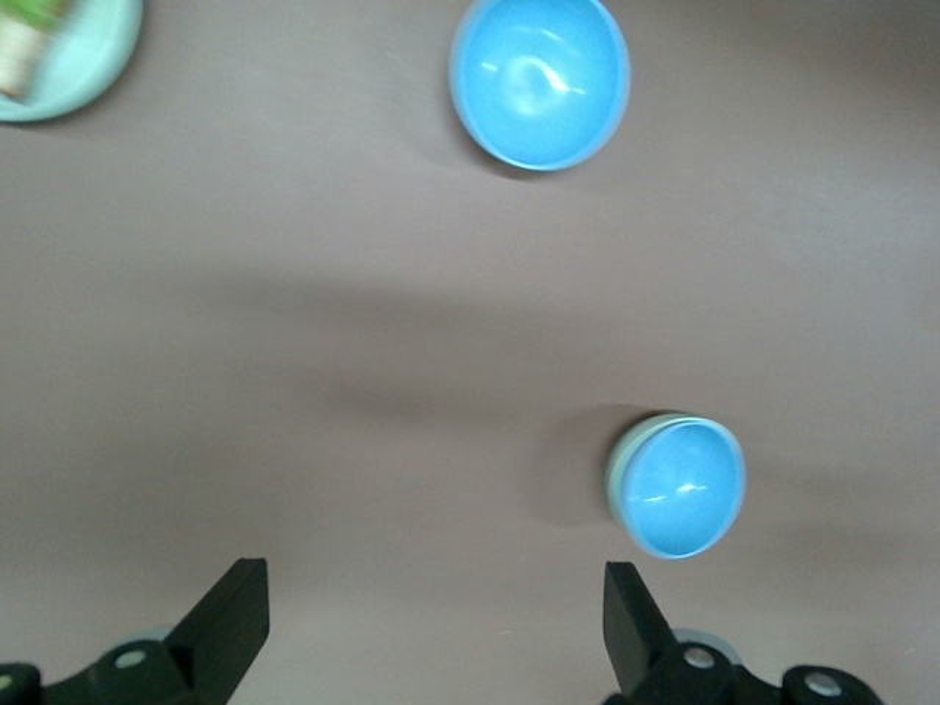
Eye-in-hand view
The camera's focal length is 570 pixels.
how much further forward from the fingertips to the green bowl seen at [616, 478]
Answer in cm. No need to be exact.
39

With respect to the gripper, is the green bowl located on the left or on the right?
right

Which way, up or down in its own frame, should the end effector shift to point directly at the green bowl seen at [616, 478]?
down

